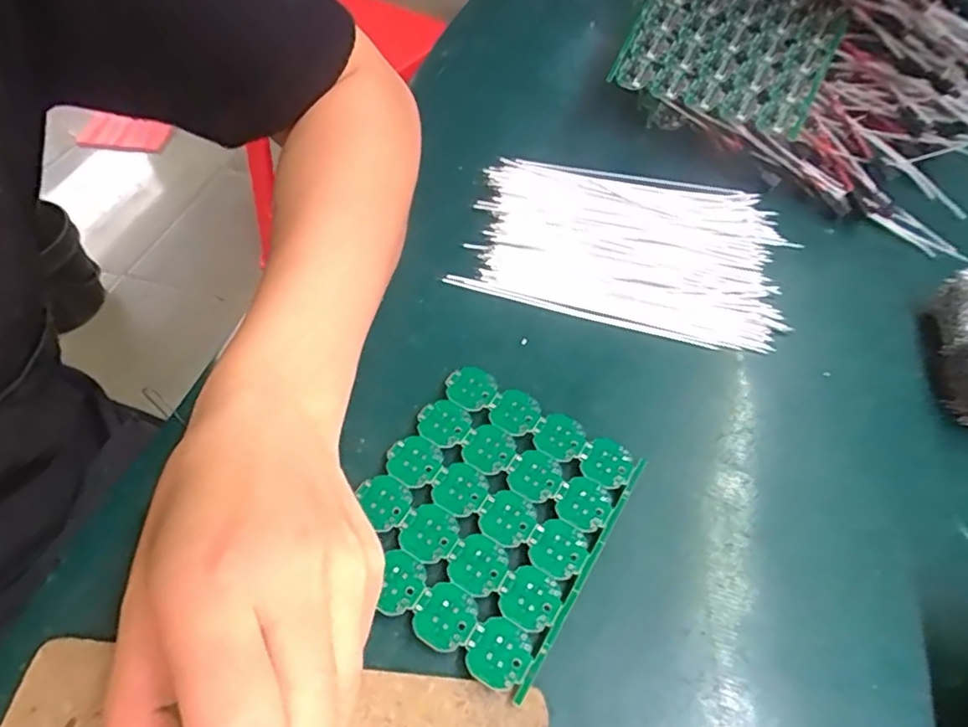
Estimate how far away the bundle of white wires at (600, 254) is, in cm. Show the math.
Edge pixels: (464, 246), (776, 309)
Physical span ≈ 17.7 cm
Span in the image = √((776 − 464)² + (309 − 246)²) = 318 px
Focal length ≈ 620 px
Depth = focal length × physical span ÷ span in the image = 620 × 17.7 ÷ 318 = 34.5 cm
